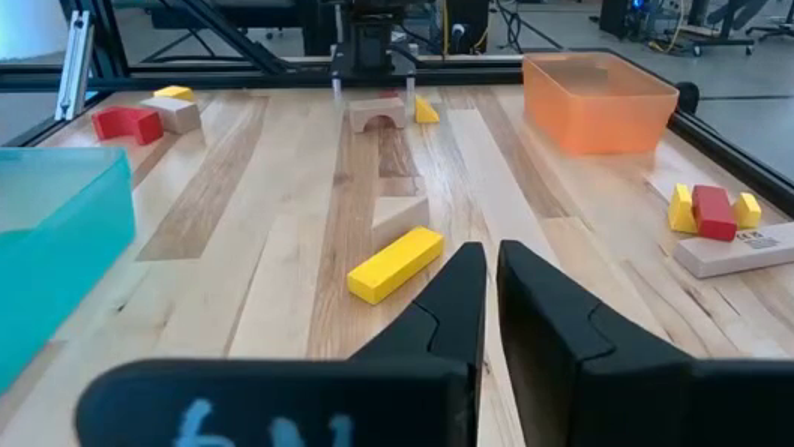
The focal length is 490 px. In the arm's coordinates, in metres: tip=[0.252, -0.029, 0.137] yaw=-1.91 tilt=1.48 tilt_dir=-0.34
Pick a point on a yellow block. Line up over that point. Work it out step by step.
Yellow block: pixel (397, 264)
Where the gripper would land: below the picture
Offset right in the picture ≈ -0.041 m
Offset up in the picture ≈ 0.184 m
Picture right, in the arm's axes = (cos(yaw), sin(yaw)) = (cos(-1.91), sin(-1.91)) = (-0.333, -0.943)
Picture up, in the arm's axes = (-sin(yaw), cos(yaw)) = (0.943, -0.333)
Move = offset right × picture right + offset up × picture up = -0.041 × (-0.333, -0.943) + 0.184 × (0.943, -0.333) = (0.187, -0.023) m
Target = tip + move = (0.252, -0.029) + (0.187, -0.023) = (0.439, -0.052) m
Distance to move = √(0.187² + (-0.023)²) = 0.188 m
Lined up before moving (within 0.02 m)? 0.188 ≥ 0.02, so no
